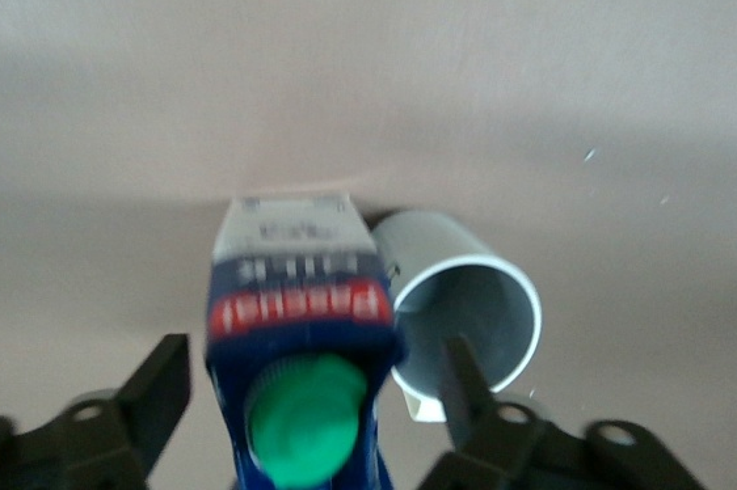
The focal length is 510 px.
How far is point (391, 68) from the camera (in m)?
0.31
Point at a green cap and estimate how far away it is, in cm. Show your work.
Pixel: (303, 423)
Opposite edges: (249, 410), (357, 431)
Span in pixels = √((357 - 249)² + (431 - 410)²) = 110 px
True span ≈ 3.3 cm
Distance from the camera = focal length × true span / span in pixels = 510 × 3.3 / 110 = 15.3 cm
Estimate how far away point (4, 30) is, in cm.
28.1
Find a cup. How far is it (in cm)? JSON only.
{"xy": [454, 287], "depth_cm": 32.9}
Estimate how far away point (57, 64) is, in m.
0.29
